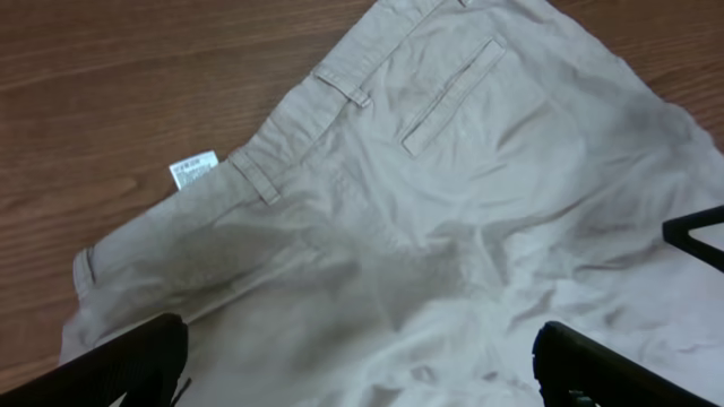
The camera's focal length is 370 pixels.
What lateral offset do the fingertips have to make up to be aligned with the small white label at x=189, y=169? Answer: 14.1 centimeters left
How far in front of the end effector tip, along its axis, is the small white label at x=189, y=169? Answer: 20.9 centimeters
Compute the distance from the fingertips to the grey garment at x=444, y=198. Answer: 25.3 centimeters
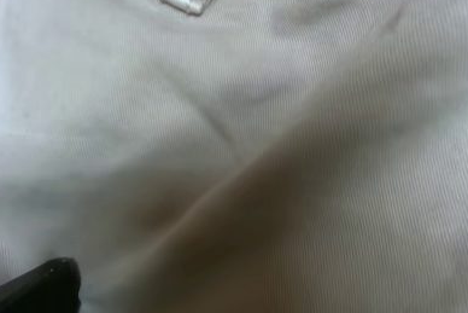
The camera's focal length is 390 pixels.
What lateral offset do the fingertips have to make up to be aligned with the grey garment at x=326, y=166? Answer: 1.6 centimeters right
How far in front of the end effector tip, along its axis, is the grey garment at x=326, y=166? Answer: 1.5 centimeters
